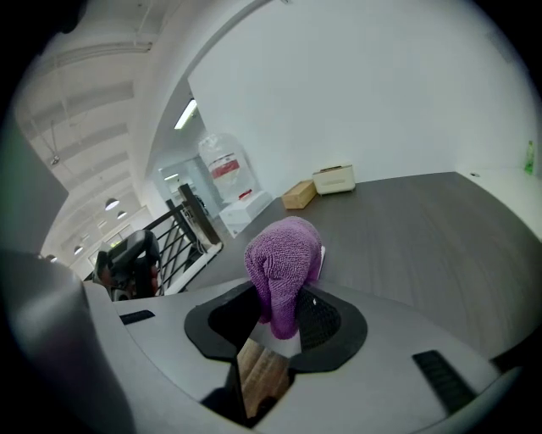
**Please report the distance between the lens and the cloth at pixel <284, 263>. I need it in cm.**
7.9 centimetres.

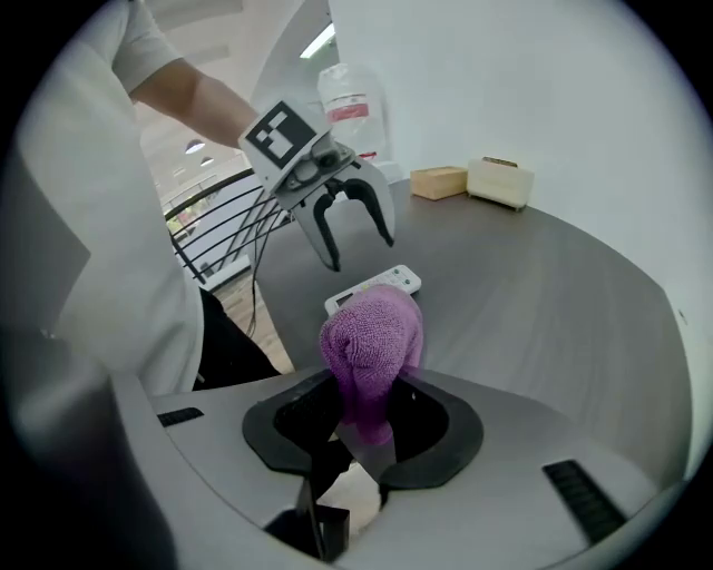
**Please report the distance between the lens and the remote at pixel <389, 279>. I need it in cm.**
23.5 centimetres.

